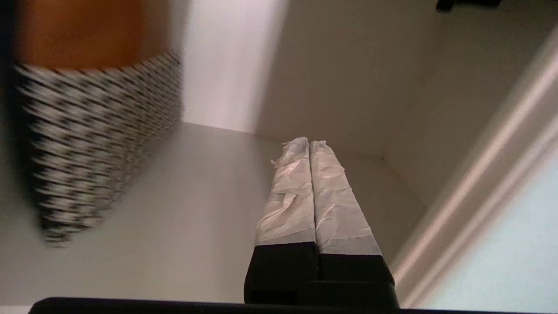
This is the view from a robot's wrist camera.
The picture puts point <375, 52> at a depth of 70.6 centimetres.
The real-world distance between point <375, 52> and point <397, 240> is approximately 45.5 centimetres.
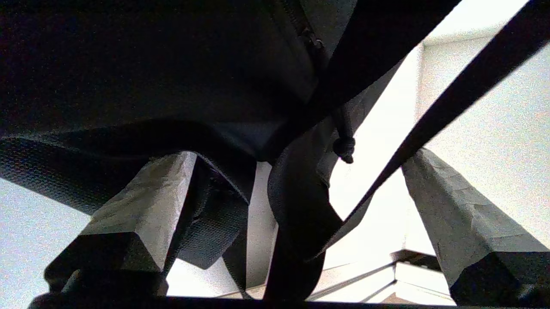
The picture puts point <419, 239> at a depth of 59.9 centimetres.
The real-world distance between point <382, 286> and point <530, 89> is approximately 48.2 centimetres.
